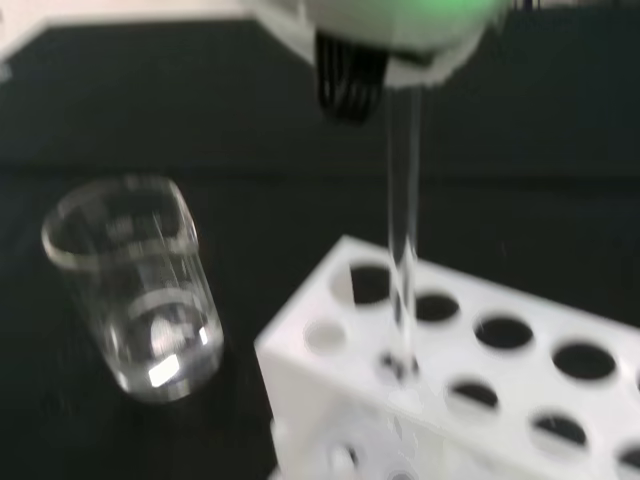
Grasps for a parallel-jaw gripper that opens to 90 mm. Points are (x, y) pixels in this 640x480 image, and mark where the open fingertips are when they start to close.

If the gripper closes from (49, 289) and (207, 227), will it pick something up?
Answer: Yes

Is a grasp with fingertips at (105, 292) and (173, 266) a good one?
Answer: No

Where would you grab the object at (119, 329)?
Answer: [[45, 296], [214, 229]]

